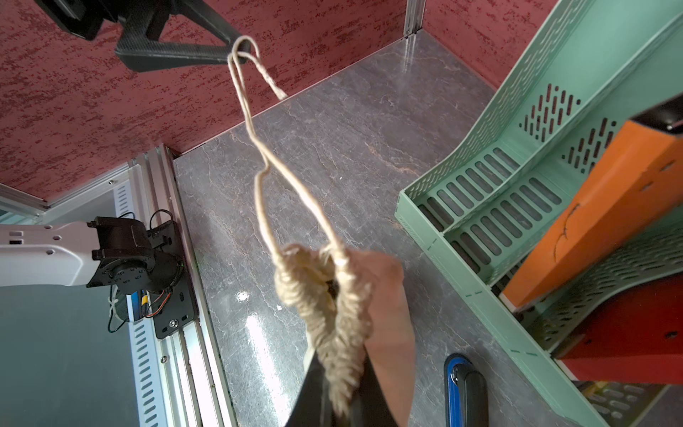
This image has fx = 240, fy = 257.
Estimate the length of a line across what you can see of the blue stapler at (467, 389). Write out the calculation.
Real size ≈ 5.7 cm
Opposite edges: (444, 390), (487, 389)
Size in the image = √((487 − 444)² + (390 − 389)²) = 43 px
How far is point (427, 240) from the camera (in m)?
0.369
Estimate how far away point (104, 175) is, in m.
0.562
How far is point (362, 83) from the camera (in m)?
0.581
